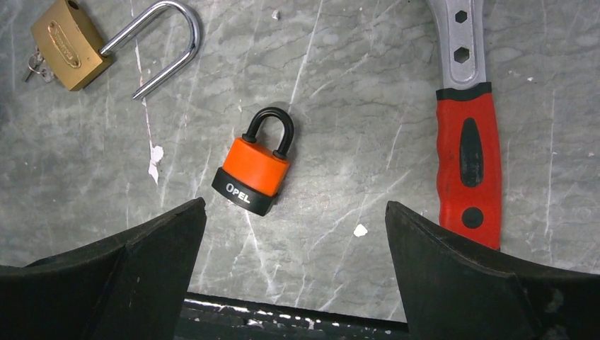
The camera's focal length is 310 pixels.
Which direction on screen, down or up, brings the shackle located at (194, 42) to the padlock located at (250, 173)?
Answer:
Down.
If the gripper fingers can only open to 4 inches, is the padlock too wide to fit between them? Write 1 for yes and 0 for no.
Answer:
0
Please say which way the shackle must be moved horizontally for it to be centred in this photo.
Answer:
Right.
